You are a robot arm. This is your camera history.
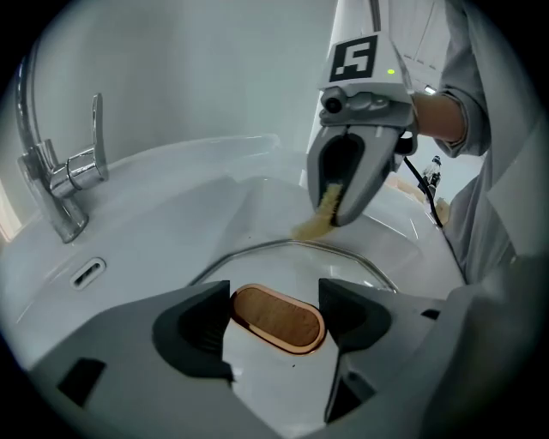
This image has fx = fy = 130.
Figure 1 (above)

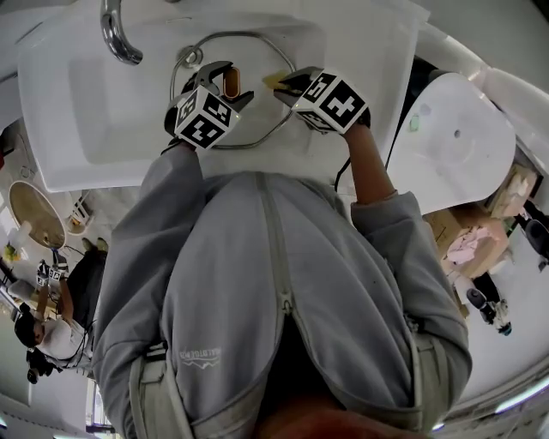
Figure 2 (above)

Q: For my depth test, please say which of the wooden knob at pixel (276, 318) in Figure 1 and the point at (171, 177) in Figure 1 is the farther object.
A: point at (171, 177) in Figure 1
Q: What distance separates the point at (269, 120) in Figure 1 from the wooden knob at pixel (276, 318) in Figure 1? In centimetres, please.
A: 66.7
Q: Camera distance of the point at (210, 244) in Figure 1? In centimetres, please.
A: 19.6
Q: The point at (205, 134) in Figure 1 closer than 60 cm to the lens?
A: Yes
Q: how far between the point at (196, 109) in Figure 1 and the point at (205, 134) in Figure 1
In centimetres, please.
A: 7.6
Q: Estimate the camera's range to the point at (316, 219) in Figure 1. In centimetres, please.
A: 11.5
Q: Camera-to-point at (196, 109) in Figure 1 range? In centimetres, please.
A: 25.9
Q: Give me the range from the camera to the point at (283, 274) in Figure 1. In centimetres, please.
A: 21.7
